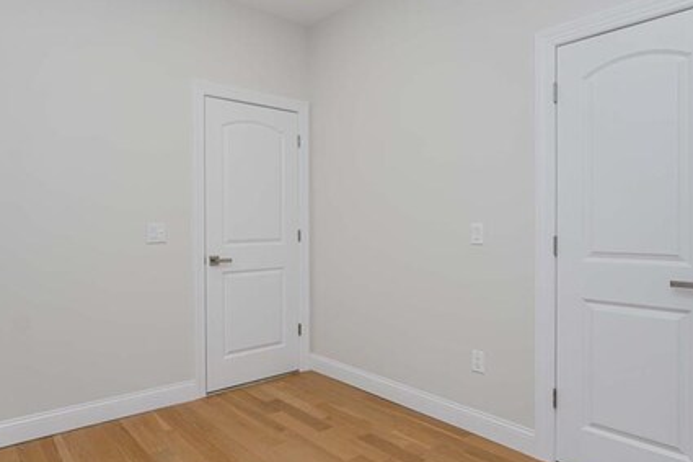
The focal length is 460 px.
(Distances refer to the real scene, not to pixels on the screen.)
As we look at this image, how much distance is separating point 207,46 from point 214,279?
169cm

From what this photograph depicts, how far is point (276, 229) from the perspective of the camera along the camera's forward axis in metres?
3.69

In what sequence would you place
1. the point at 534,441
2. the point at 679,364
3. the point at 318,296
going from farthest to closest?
the point at 318,296
the point at 534,441
the point at 679,364

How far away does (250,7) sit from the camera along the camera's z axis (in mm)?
3481

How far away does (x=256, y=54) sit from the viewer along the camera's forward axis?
3535 millimetres

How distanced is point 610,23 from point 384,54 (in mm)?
1419

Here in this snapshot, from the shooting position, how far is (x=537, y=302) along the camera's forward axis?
8.51 feet

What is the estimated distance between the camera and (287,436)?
268 cm

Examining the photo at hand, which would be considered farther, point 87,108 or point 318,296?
point 318,296

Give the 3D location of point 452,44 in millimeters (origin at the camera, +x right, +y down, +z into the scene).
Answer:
(627, -1141, 2936)

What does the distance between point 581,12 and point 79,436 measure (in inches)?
139

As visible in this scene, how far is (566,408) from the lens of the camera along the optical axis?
8.23 feet

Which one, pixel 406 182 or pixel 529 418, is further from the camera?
pixel 406 182

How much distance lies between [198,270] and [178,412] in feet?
3.11

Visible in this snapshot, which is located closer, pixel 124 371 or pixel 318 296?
pixel 124 371

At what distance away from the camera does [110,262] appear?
2774mm

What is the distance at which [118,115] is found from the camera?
279 centimetres

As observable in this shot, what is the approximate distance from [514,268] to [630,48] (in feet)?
3.84

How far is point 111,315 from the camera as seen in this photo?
2.78 m

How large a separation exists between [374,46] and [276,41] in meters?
0.84

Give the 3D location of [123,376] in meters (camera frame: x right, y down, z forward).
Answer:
(-1.45, 0.94, 2.83)

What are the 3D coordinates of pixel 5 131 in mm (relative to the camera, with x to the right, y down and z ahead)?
(-1912, -558, 2356)

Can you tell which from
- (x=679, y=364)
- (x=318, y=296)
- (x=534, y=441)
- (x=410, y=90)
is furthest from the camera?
(x=318, y=296)
